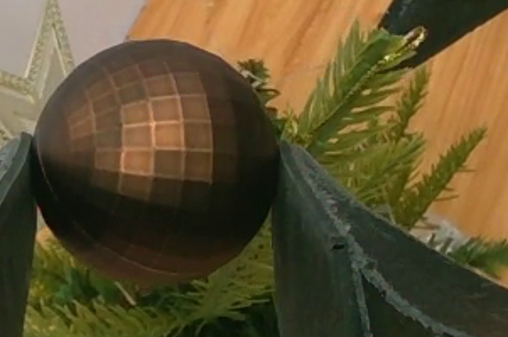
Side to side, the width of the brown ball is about four centimetres.
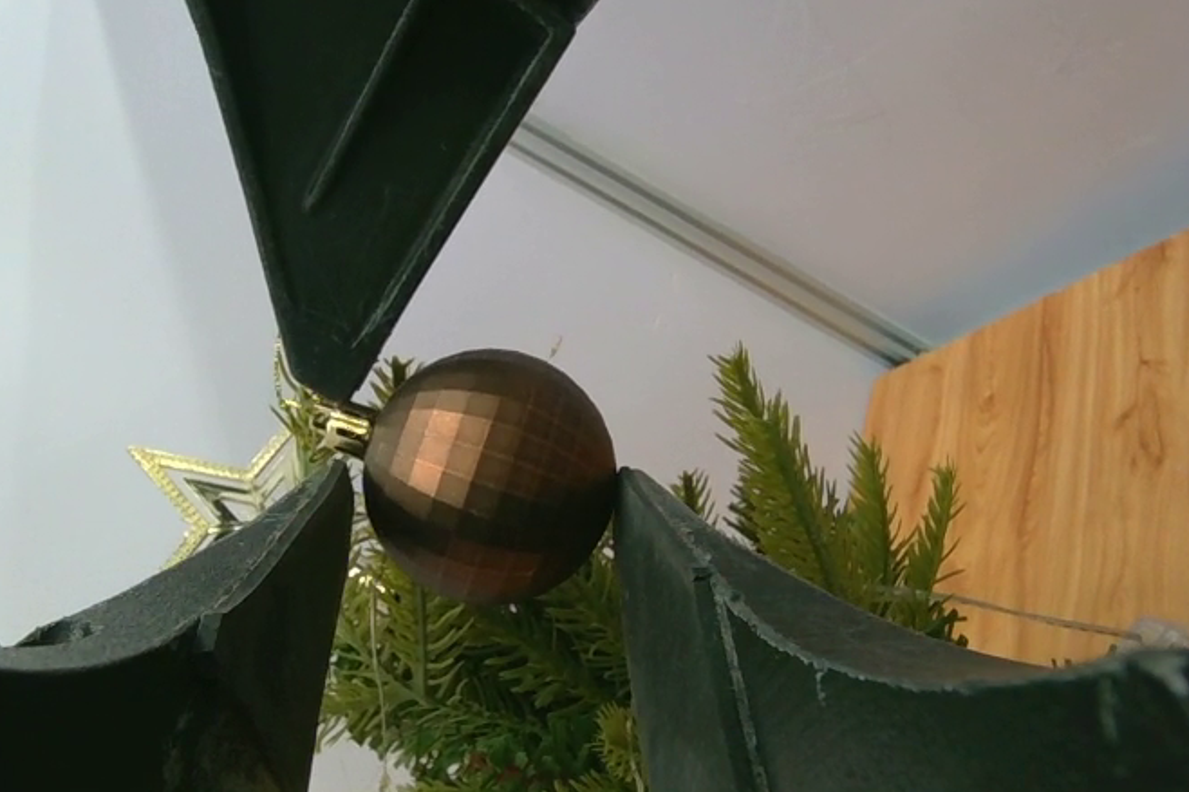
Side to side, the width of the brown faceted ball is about four centimetres.
